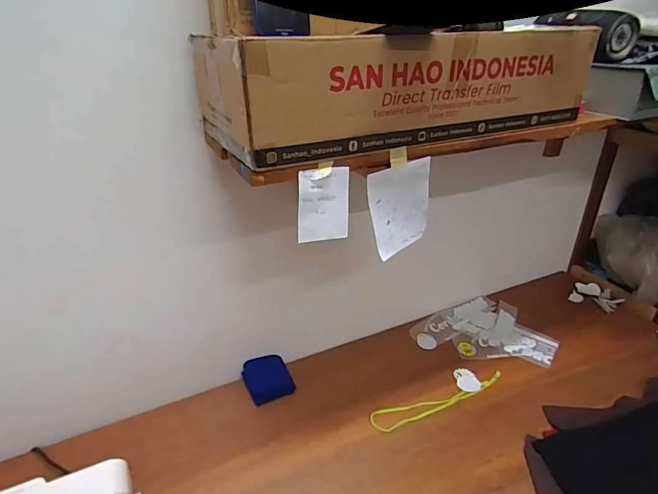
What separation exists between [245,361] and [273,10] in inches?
33.12

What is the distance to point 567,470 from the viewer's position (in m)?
0.869

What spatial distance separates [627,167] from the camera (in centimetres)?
138.8

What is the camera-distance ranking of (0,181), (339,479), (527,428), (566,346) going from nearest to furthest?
(0,181) < (339,479) < (527,428) < (566,346)

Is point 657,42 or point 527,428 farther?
point 527,428

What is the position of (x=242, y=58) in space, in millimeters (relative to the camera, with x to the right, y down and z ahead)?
(-100, -218, 491)

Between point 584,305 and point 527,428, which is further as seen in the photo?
point 584,305

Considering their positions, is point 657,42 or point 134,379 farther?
point 134,379

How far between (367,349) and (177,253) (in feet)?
1.914

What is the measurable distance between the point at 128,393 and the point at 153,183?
51.0cm

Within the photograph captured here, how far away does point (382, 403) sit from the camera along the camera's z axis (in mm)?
1044

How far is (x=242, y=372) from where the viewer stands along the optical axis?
110.3 cm

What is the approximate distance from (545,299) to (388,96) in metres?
1.133

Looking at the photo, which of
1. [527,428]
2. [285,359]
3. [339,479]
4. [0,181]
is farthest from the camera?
[285,359]

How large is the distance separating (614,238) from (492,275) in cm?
44.1

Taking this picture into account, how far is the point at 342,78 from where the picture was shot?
553 millimetres

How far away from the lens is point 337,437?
3.174 ft

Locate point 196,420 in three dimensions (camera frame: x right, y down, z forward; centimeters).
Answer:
(-31.8, 41.4, 101.7)

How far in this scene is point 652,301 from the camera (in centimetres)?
133.7

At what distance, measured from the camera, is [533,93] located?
71.3cm

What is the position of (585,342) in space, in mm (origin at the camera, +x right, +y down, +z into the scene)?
(786, 293, 1304)

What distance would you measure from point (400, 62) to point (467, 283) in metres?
0.967

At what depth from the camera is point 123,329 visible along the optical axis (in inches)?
39.33
